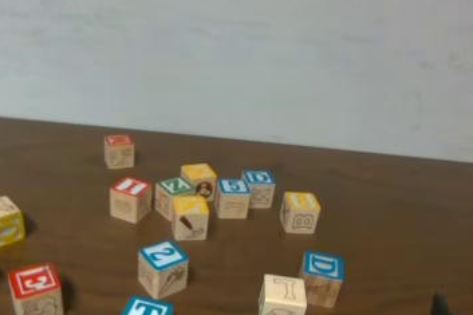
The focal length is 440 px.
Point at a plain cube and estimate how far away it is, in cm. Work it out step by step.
Location: (282, 296)
Edge pixels: (259, 301), (305, 307)
Size in pixels = √((305 − 259)² + (307 − 301)²) = 46 px
True size ≈ 3.3 cm
Depth = focal length × true size / size in pixels = 440 × 3.3 / 46 = 31.6 cm
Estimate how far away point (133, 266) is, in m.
0.370
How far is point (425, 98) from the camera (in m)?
0.591
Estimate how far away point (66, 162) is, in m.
0.515
